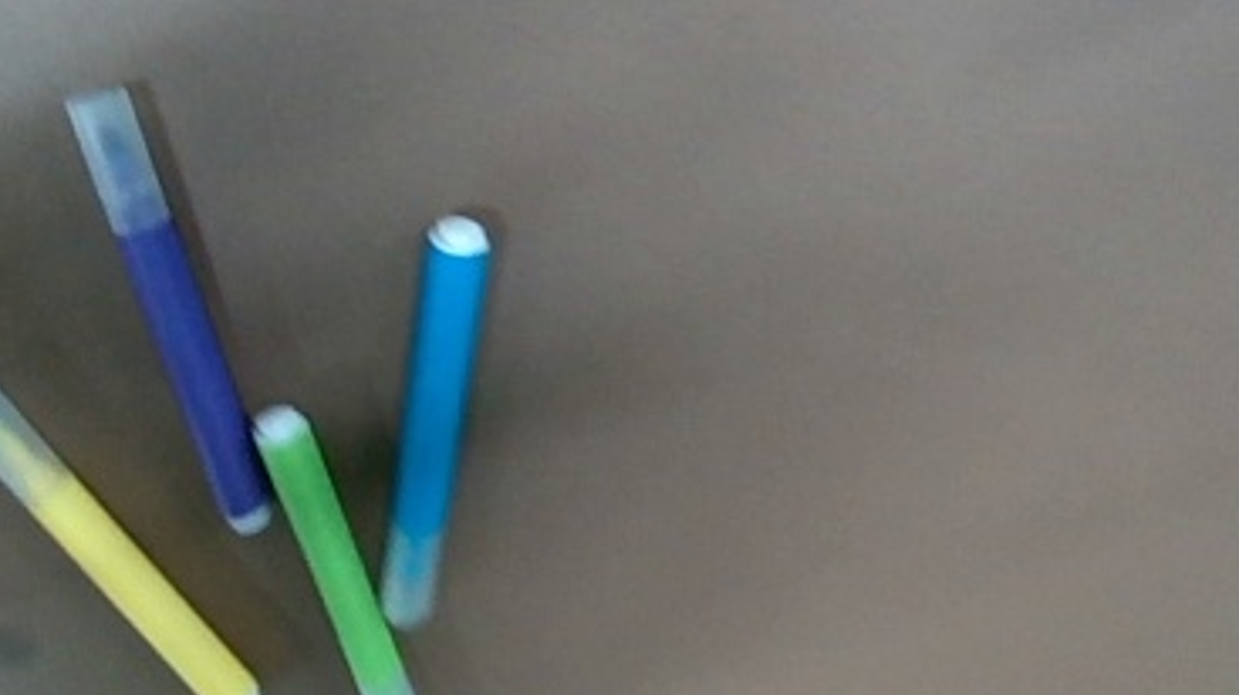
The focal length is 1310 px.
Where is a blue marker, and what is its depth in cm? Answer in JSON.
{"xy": [106, 119], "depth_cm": 33.0}
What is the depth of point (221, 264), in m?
0.35
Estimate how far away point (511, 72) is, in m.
0.34
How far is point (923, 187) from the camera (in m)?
0.35
